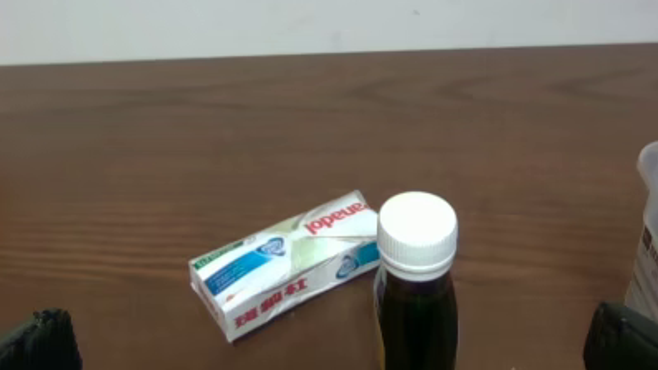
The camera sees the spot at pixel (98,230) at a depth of 38.6 centimeters.
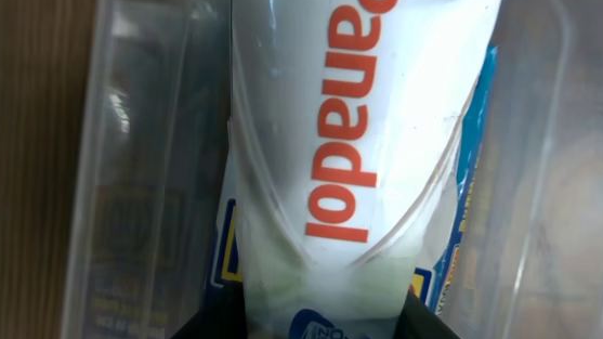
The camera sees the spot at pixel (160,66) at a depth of 19.5 centimeters.
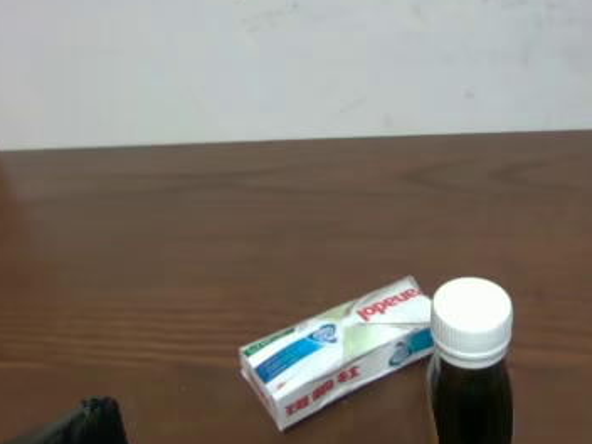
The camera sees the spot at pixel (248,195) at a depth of 54.1 centimeters.
